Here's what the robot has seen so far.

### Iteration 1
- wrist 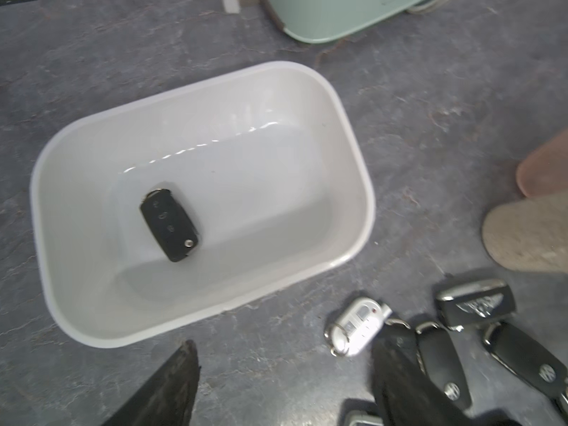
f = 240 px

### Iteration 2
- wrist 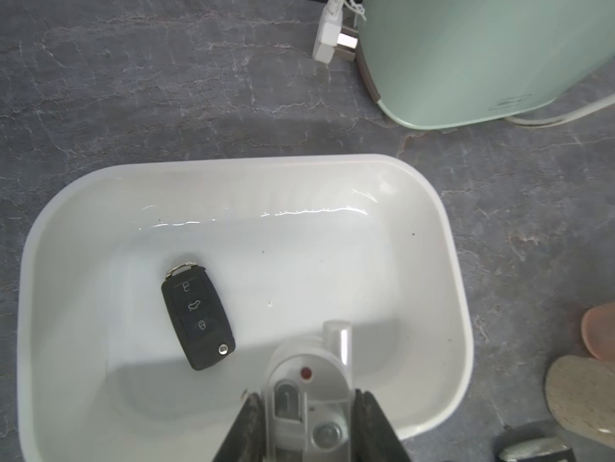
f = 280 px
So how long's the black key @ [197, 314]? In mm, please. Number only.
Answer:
68
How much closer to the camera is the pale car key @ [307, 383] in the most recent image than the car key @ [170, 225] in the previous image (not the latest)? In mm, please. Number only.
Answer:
137
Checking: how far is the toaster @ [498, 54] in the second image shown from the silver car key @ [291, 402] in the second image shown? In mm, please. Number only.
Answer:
240
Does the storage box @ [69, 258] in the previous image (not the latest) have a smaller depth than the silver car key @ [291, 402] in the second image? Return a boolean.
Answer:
False
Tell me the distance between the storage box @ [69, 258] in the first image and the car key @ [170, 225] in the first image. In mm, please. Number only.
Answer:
76
